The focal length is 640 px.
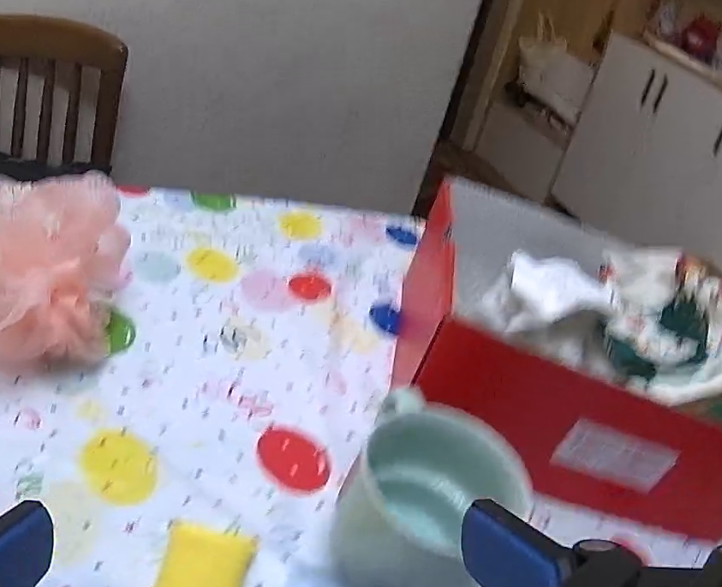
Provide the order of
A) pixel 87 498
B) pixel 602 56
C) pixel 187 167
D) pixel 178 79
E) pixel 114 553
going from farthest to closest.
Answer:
pixel 602 56 → pixel 187 167 → pixel 178 79 → pixel 87 498 → pixel 114 553

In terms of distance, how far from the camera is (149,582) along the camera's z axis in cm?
27.0

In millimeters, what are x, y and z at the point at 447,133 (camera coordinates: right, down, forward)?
(473, -848, 3321)

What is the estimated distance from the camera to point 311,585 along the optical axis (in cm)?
29.5

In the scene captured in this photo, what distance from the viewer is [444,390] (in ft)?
1.172

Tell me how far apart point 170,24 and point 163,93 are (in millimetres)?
141

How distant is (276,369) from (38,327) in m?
0.159

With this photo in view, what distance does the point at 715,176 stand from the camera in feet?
6.442

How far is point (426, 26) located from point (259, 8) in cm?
35.7

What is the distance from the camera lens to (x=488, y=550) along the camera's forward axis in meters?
0.118

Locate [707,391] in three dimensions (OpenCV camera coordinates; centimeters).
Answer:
(22.5, 5.6, 36.7)

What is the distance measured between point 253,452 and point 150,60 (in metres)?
0.972

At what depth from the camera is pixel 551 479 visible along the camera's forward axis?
384mm

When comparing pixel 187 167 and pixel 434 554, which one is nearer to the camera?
pixel 434 554

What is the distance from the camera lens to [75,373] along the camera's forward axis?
36.4 centimetres

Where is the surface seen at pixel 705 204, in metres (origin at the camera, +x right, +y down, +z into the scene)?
(1.217, -0.330, 2.006)

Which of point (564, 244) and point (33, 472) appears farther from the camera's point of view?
point (564, 244)

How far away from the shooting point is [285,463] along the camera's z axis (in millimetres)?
360

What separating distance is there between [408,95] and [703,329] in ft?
3.408

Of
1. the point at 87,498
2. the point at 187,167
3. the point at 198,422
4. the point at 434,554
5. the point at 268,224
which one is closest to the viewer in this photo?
the point at 434,554

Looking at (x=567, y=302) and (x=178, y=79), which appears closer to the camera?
(x=567, y=302)

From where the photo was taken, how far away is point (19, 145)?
41.33 inches

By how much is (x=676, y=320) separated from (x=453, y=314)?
0.797ft
